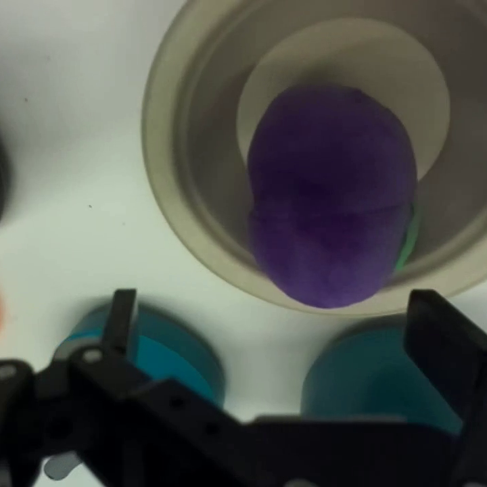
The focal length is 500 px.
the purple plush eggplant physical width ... 55 mm.
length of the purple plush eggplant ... 80 mm.
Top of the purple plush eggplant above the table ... 73 mm.
